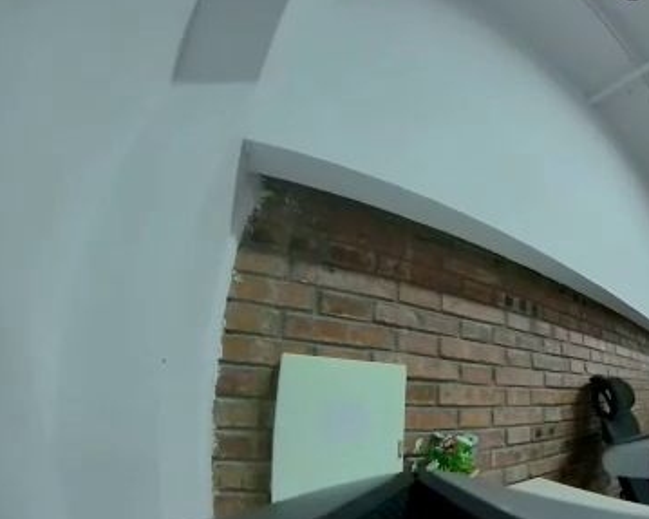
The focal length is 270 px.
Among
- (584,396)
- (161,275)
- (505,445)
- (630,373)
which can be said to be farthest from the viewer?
(630,373)

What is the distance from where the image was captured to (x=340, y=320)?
56.2cm

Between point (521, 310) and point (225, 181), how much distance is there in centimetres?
83.4

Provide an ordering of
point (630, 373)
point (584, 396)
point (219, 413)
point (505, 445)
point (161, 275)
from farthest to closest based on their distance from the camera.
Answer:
point (630, 373) → point (584, 396) → point (505, 445) → point (219, 413) → point (161, 275)

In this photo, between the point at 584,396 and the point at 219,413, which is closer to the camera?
the point at 219,413

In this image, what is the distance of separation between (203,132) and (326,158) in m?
0.21

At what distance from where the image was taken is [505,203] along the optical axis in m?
0.61

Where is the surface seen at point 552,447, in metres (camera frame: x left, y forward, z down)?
(-0.701, 0.517, 0.575)

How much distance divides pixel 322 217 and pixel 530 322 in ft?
2.28

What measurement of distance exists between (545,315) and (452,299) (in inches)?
16.25

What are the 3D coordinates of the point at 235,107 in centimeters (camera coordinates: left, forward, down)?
(15.0, 45.4, -24.8)

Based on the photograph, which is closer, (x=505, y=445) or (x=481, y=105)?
(x=505, y=445)

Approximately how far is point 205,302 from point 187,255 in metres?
0.12

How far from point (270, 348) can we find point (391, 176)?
1.326ft

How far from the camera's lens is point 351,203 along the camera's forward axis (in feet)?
2.22

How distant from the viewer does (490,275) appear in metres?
0.70

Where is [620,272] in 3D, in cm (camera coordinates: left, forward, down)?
(-120.4, 72.3, -3.8)

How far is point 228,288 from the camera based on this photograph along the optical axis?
1.777ft

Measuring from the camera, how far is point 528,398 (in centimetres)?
57.1

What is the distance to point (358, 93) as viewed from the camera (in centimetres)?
60.7

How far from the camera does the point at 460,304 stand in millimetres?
639

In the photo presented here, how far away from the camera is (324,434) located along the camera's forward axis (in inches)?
15.99

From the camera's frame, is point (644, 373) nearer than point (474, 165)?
No
